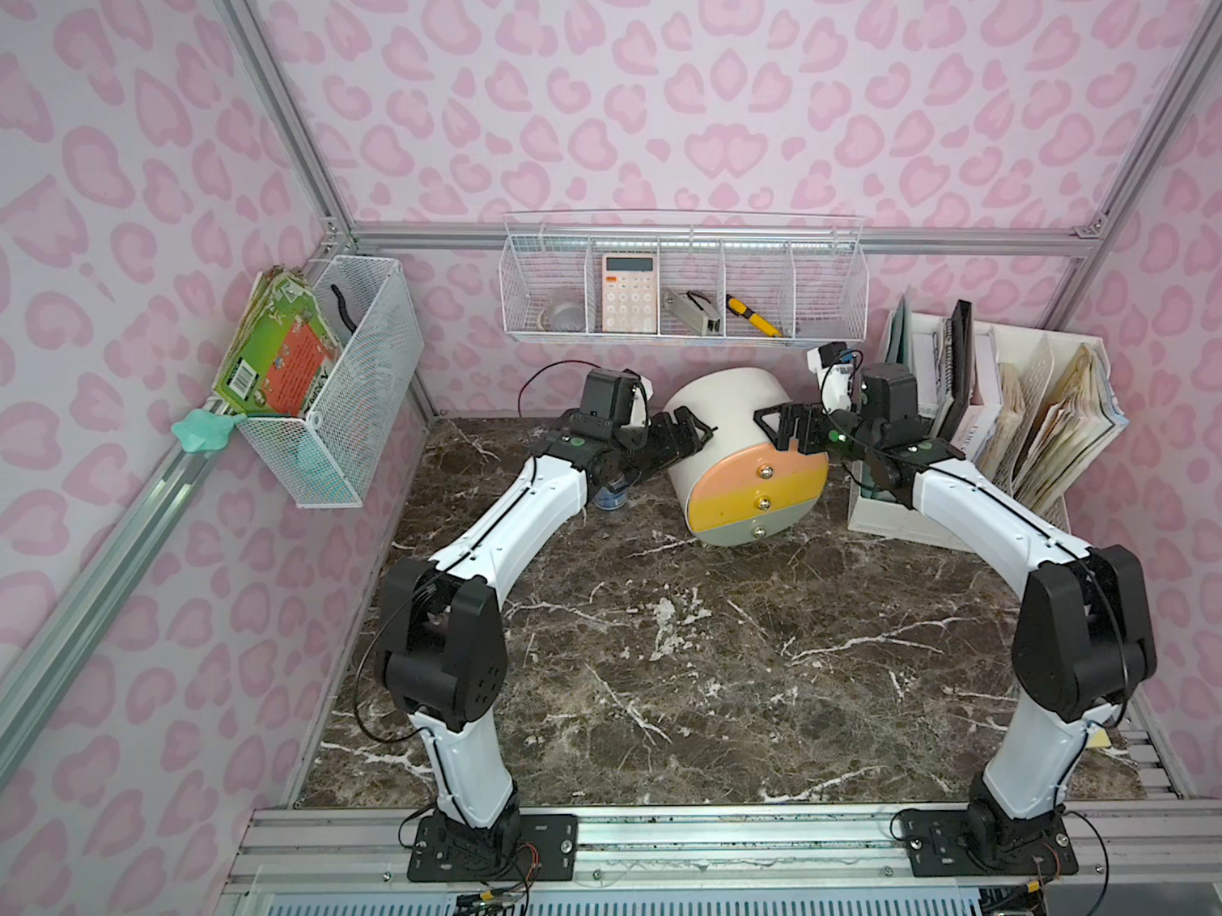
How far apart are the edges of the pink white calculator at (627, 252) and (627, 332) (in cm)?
12.7
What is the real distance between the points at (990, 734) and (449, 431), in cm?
106.2
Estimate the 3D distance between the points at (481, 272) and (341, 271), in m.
0.213
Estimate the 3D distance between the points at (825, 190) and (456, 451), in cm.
80.9
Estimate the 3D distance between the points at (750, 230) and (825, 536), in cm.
52.5
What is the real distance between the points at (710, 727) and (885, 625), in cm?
31.2
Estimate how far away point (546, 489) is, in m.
0.599
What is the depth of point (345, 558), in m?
1.000
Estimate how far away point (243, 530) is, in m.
0.779
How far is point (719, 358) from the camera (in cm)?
118.3
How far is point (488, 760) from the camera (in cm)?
60.3
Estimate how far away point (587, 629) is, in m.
0.938
